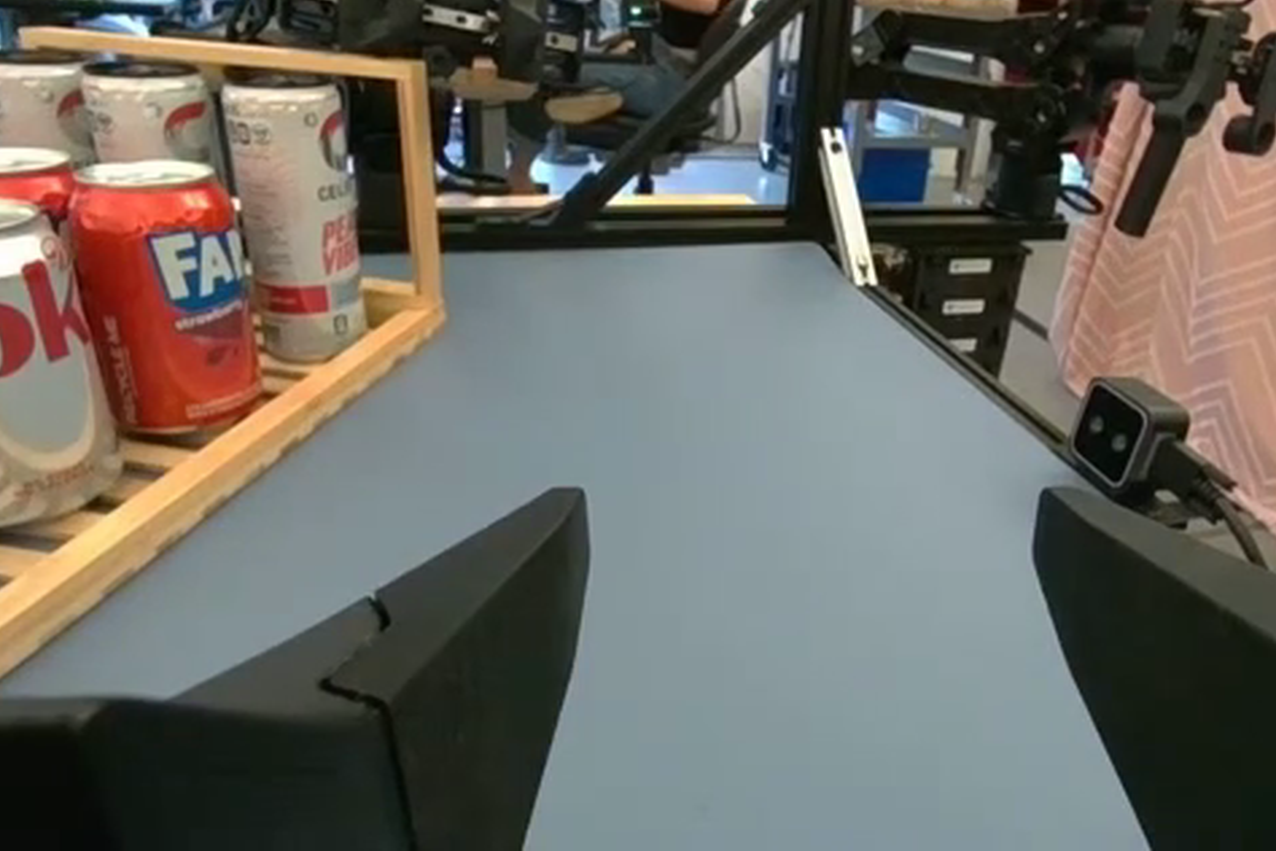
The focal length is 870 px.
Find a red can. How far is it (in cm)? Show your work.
Position in the image: (160, 249)
Edges: (141, 162), (192, 429)
Size in the image = sqrt((192 - 141)^2 + (429 - 162)^2) = 272 px
Physical size: about 12.3 cm
Depth = focal length * physical size / size in the image = 870 * 12.3 / 272 = 39.3 cm
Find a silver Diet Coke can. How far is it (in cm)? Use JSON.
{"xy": [28, 95], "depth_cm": 43.6}
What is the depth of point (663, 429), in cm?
46.4
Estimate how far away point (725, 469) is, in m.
0.432
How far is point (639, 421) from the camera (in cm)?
47.2
